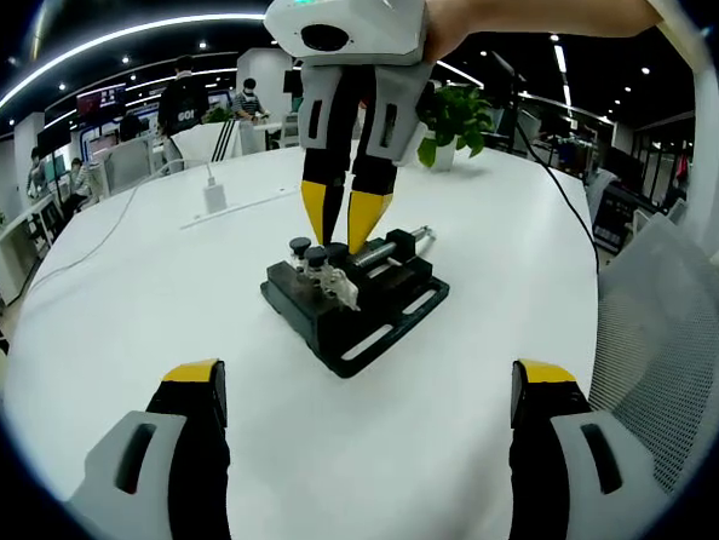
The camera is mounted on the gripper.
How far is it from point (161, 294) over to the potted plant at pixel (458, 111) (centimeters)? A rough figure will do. around 78 centimeters
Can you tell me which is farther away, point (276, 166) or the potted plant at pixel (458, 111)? point (276, 166)
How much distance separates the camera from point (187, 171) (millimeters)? around 793 millimeters
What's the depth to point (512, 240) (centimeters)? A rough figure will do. around 37 centimeters
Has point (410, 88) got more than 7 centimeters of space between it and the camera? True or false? true
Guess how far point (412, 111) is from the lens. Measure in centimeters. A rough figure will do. around 12 centimeters
